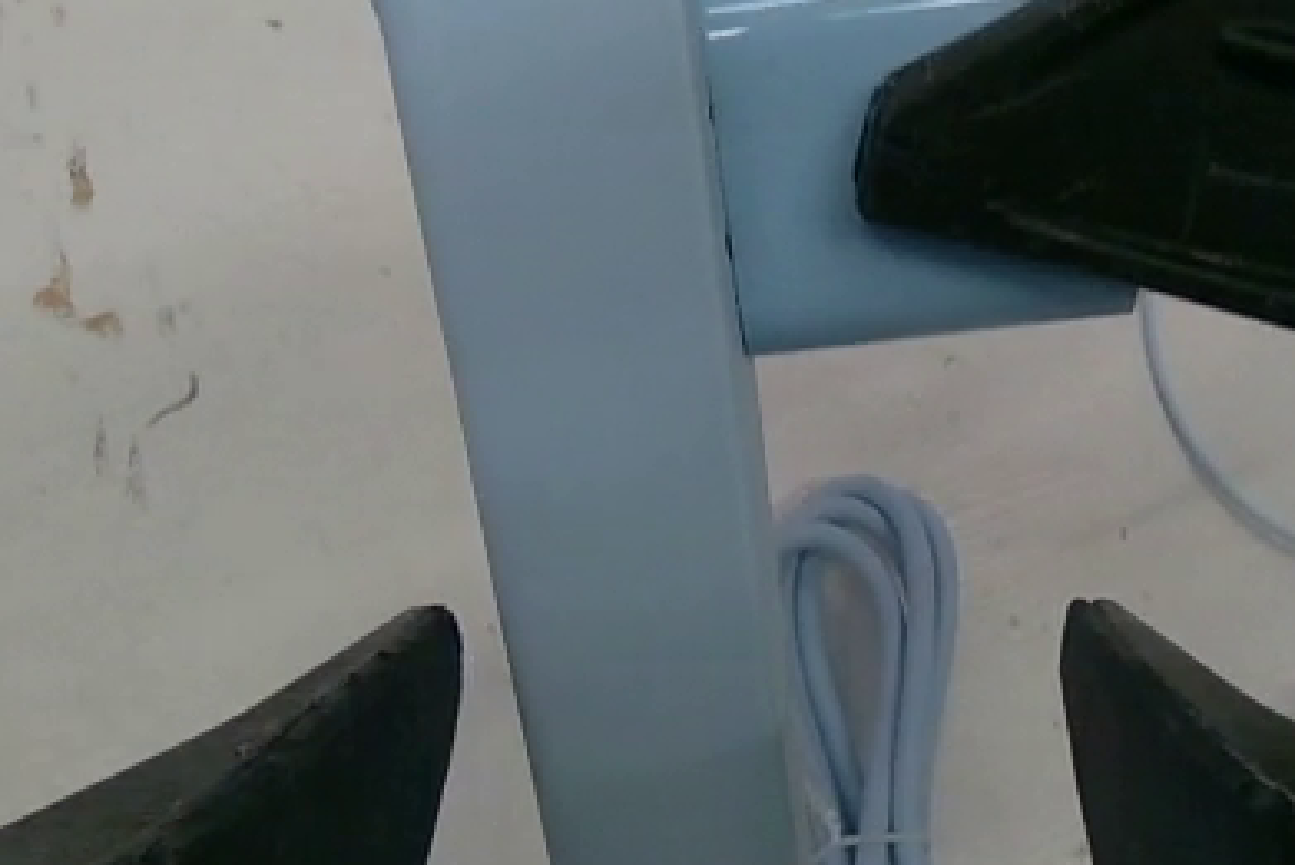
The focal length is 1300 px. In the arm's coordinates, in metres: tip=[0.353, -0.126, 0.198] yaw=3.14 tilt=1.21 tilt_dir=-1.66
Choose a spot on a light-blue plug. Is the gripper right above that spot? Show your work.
Light-blue plug: pixel (799, 150)
Spot straight below the gripper: (764, 621)
Gap right in the picture ≈ -0.004 m
Gap up in the picture ≈ 0.039 m
Picture right, in the arm's axes = (cos(yaw), sin(yaw)) = (cos(3.14), sin(3.14)) = (-1.000, 0.002)
Picture up, in the arm's axes = (-sin(yaw), cos(yaw)) = (-0.002, -1.000)
Move = gap right * picture right + gap up * picture up = -0.004 * (-1.000, 0.002) + 0.039 * (-0.002, -1.000) = (0.004, -0.039) m
New position = tip + move = (0.353, -0.126) + (0.004, -0.039) = (0.357, -0.165) m
Distance to move = sqrt(0.004^2 + (-0.039)^2) = 0.039 m
Lined up (within 0.02 m)? 0.039 >= 0.02, so no
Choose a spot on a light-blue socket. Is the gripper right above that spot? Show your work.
Light-blue socket: pixel (584, 531)
Spot straight below the gripper: (764, 621)
Gap right in the picture ≈ -0.021 m
Gap up in the picture ≈ 0.005 m
Picture right, in the arm's axes = (cos(yaw), sin(yaw)) = (cos(3.14), sin(3.14)) = (-1.000, 0.002)
Picture up, in the arm's axes = (-sin(yaw), cos(yaw)) = (-0.002, -1.000)
Move = gap right * picture right + gap up * picture up = -0.021 * (-1.000, 0.002) + 0.005 * (-0.002, -1.000) = (0.021, -0.005) m
New position = tip + move = (0.353, -0.126) + (0.021, -0.005) = (0.374, -0.131) m
Distance to move = sqrt(0.021^2 + (-0.005)^2) = 0.022 m
Lined up (within 0.02 m)? 0.022 >= 0.02, so no
